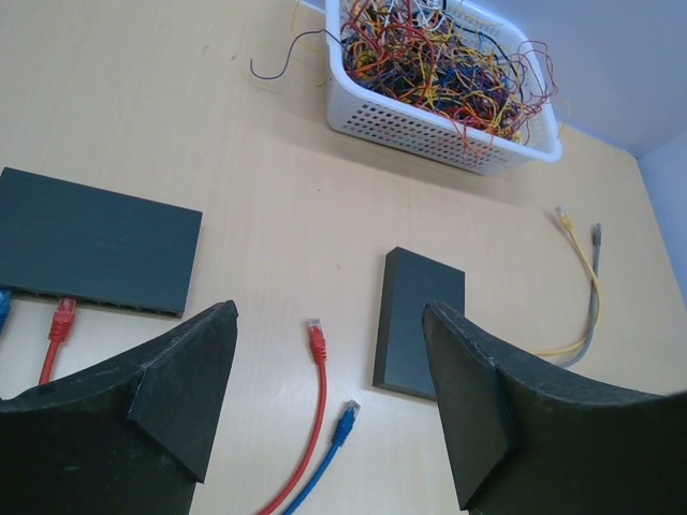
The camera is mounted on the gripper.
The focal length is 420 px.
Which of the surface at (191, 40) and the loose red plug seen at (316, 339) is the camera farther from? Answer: The surface at (191, 40) is more distant.
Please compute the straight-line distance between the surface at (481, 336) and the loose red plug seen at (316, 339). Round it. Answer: Approximately 0.32 metres.
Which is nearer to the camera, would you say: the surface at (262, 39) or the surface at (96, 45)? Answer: The surface at (96, 45) is the nearer one.
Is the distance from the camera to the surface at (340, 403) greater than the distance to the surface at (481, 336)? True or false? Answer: true
